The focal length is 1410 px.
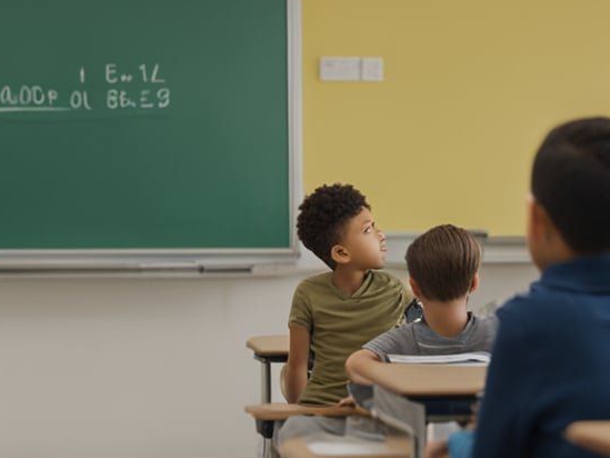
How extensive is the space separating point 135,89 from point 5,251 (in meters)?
0.77

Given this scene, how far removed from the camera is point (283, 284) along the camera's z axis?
17.6 feet

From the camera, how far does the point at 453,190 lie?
5388mm

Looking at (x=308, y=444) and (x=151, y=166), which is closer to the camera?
(x=308, y=444)

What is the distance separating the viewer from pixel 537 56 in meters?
5.44

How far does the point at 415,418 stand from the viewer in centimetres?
247

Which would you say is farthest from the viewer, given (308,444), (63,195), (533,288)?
(63,195)

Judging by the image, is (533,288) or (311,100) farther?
(311,100)

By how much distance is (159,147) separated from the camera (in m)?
5.22

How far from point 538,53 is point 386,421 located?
3043mm

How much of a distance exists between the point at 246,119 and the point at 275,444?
6.94ft

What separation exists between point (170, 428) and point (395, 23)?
1.73 m

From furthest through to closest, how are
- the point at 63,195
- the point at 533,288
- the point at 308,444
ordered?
the point at 63,195 → the point at 308,444 → the point at 533,288

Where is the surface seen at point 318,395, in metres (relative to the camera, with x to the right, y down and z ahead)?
(0.03, 0.41, 3.57)

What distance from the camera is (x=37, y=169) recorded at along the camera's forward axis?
5141 mm

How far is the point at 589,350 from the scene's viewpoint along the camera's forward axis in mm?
2191

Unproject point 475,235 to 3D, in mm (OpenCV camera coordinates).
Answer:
(614, 21, 5315)

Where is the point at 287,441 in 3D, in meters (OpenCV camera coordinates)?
(-0.04, 0.42, 2.80)

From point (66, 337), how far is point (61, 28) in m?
1.15

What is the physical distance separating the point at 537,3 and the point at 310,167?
1.05m

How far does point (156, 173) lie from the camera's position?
5.22 metres

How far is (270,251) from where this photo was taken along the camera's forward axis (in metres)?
5.27

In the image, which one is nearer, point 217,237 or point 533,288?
point 533,288
